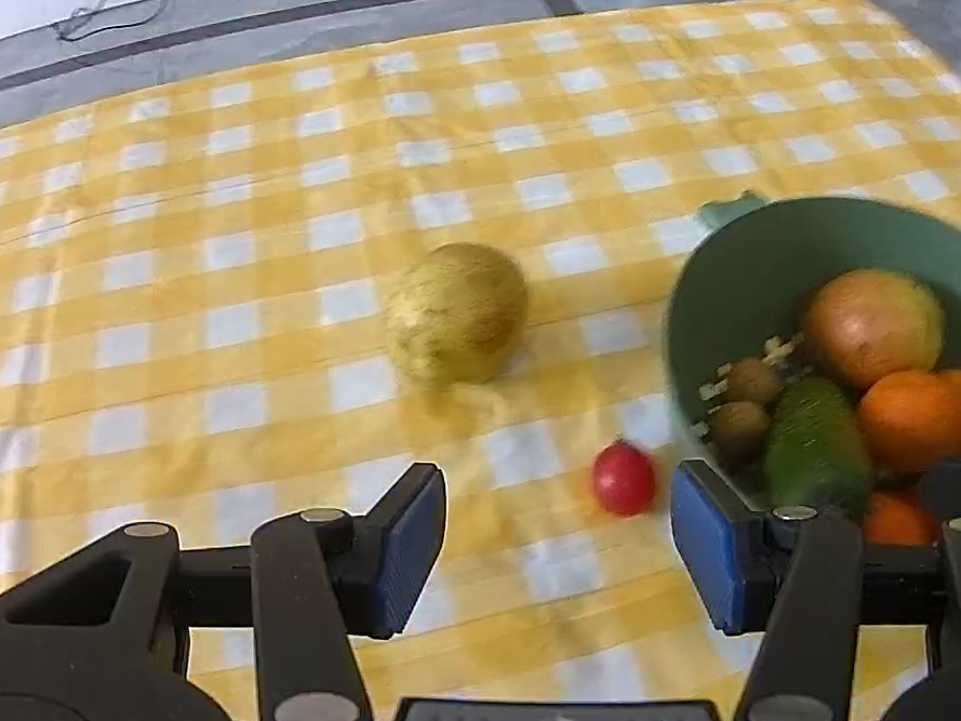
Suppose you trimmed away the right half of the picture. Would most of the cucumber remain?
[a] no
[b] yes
a
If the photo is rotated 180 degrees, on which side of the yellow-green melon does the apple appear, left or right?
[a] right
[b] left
b
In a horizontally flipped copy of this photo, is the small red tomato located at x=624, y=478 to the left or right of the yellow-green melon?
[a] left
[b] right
a
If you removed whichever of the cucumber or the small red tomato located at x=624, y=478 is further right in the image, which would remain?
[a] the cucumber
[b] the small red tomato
b
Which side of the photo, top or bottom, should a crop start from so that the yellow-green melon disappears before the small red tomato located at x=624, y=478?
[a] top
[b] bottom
a
